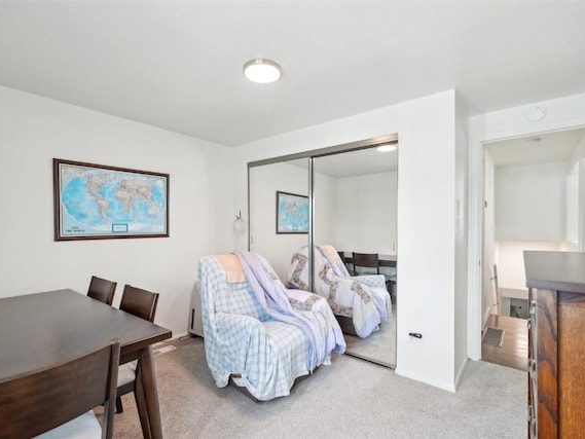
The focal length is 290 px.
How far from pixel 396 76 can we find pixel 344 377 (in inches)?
93.3

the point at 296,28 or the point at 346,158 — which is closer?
the point at 296,28

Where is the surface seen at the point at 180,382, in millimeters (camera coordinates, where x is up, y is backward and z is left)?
(-1302, -2345, 894)

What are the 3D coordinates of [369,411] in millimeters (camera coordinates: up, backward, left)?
(-1299, -1996, -520)

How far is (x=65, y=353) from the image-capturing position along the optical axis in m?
1.18

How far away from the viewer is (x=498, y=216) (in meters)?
5.07

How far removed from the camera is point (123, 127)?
114 inches

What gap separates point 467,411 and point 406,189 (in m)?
1.65

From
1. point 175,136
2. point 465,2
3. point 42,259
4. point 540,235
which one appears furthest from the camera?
point 540,235

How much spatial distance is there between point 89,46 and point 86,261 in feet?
5.83

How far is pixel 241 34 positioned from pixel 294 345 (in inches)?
80.7

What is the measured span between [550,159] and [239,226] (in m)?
4.74

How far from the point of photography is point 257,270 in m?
2.72

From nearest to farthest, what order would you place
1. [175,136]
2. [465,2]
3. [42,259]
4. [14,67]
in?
[465,2] < [14,67] < [42,259] < [175,136]

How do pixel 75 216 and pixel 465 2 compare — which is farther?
pixel 75 216

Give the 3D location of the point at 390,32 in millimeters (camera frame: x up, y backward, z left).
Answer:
(1019, -1606, -531)

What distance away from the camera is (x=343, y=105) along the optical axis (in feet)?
8.44

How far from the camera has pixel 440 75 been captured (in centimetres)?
206

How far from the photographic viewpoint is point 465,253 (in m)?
2.74

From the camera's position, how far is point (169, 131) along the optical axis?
10.7ft

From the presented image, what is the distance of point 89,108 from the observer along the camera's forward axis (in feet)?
8.63

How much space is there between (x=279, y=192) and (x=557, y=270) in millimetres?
2852
